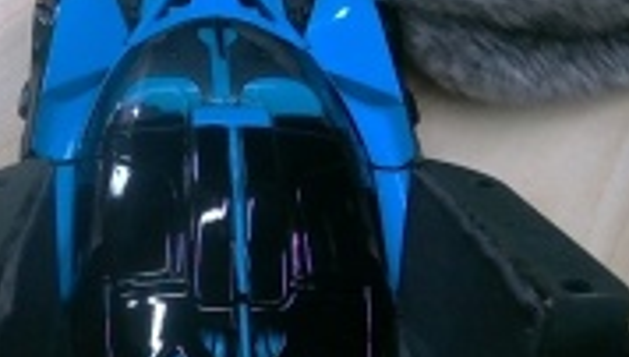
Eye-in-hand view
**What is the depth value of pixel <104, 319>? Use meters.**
roughly 0.080 m

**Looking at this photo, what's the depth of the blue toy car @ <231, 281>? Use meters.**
roughly 0.083 m

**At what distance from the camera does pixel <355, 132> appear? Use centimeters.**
roughly 10.3 cm

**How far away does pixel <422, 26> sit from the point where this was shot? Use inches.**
roughly 6.4 in

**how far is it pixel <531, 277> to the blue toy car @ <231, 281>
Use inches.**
roughly 1.2 in

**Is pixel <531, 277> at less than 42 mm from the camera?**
no

